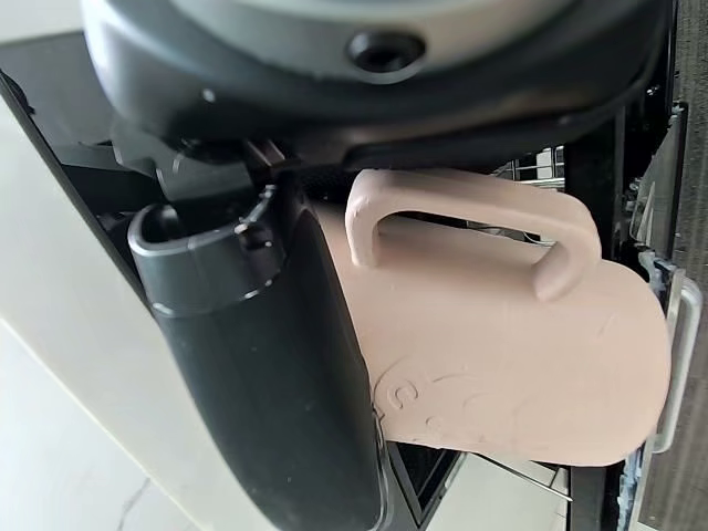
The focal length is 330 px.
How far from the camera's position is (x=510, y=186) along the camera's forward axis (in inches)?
3.93

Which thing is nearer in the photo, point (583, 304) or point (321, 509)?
point (321, 509)

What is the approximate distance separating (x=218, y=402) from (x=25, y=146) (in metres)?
0.132

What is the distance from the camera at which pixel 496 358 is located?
109 millimetres

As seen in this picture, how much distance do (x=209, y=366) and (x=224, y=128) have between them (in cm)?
4.1

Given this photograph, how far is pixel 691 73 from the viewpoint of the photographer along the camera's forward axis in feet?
1.760

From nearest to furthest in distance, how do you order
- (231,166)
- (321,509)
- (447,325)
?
(231,166)
(321,509)
(447,325)

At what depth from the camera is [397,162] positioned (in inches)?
2.30

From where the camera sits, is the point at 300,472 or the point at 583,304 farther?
the point at 583,304

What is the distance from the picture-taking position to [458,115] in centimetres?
4.9

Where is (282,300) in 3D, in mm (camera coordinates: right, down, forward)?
(-13, 4, 61)

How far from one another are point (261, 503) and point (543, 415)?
0.303ft

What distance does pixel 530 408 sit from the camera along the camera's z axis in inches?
4.41

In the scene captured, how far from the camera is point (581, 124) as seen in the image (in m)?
0.052

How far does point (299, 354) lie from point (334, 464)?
29 mm

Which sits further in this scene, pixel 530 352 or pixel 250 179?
pixel 530 352

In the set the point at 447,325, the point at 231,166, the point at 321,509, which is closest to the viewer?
the point at 231,166

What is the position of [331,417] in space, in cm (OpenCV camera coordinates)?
(-0.5, 3.0, 7.2)

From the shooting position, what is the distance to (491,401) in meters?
0.112

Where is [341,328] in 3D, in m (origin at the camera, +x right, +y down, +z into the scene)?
(-0.003, 0.011, 0.073)

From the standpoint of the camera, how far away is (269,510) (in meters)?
0.076

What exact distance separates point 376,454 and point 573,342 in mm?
74

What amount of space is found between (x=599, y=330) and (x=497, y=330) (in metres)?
0.034
